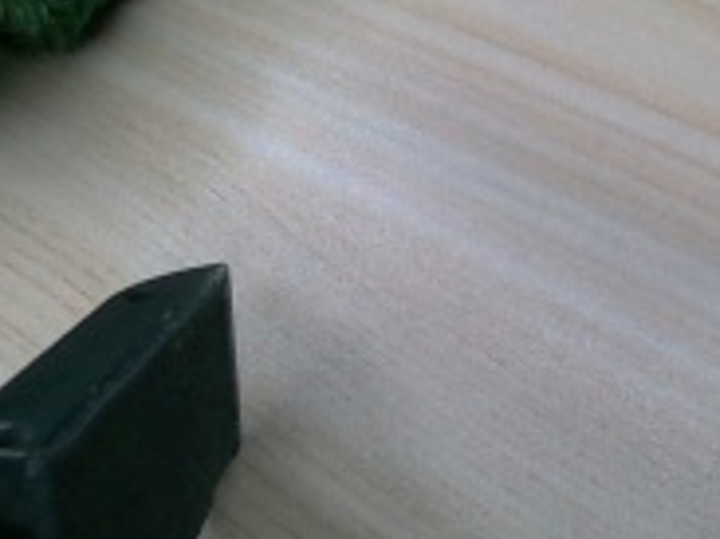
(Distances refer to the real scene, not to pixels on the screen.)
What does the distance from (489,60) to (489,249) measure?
1.29 inches

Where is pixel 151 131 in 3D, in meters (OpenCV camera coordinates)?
(-0.030, -0.020, 0.130)

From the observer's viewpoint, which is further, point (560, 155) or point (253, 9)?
point (253, 9)

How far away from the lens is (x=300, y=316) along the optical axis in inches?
4.46

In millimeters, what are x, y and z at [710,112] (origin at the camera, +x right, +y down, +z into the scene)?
(51, -23, 119)

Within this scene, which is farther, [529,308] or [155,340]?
[529,308]

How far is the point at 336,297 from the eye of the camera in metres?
0.114

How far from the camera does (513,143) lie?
0.397ft

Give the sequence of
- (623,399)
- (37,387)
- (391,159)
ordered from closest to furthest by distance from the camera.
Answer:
(37,387) → (623,399) → (391,159)

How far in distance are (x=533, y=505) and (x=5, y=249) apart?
0.078 meters

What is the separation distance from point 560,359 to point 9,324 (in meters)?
0.071

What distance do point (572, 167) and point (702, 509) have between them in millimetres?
49

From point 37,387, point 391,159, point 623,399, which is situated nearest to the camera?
point 37,387

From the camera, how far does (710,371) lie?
0.102 metres

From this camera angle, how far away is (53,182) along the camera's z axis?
0.128 meters

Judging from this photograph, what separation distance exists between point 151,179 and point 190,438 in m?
0.057

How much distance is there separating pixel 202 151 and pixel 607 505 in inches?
2.92

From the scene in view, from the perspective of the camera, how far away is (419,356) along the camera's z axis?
4.27 inches

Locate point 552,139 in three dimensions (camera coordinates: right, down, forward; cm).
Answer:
(2.8, -1.9, 12.0)

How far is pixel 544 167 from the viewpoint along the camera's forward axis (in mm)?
118

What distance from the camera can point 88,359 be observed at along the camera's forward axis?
70 mm

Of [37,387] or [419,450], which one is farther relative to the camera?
[419,450]

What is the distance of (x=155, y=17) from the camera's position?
0.140m
